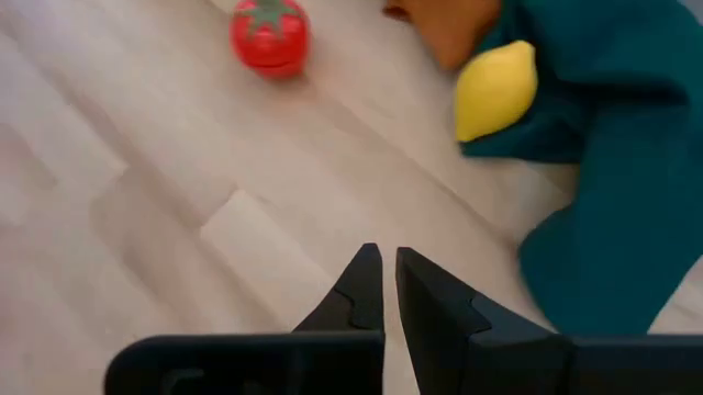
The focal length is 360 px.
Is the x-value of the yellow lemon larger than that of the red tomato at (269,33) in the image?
Yes.
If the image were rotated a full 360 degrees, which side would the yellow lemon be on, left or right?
Right.
